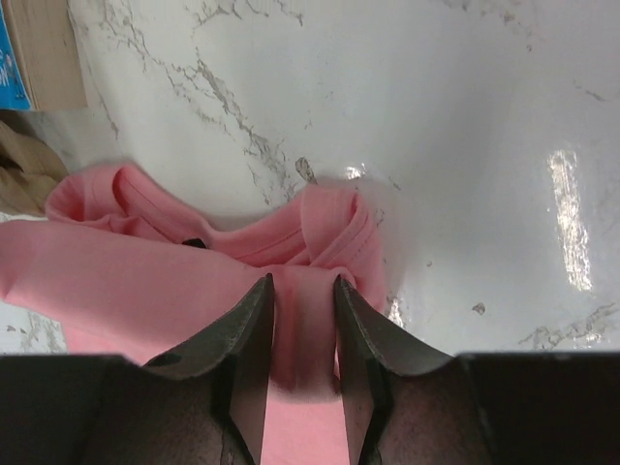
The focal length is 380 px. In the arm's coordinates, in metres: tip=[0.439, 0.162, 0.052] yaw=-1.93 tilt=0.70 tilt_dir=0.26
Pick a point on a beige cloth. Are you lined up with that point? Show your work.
Beige cloth: at (33, 170)
Where the gripper would land if lowered vertically: (303, 286)
Error right in the image ≈ -0.189 m
Error up in the image ≈ 0.033 m
Image right, in the arm's axes = (cos(yaw), sin(yaw)) = (cos(-1.93), sin(-1.93)) = (-0.352, -0.936)
Image up, in the arm's axes = (-sin(yaw), cos(yaw)) = (0.936, -0.352)
Move = error right * image right + error up * image up = -0.189 * (-0.352, -0.936) + 0.033 * (0.936, -0.352) = (0.097, 0.165) m
Goal = tip + move = (0.439, 0.162) + (0.097, 0.165) = (0.536, 0.327) m
Distance to move = sqrt(0.097^2 + 0.165^2) = 0.191 m
Lined up (within 0.02 m)? 0.191 >= 0.02, so no
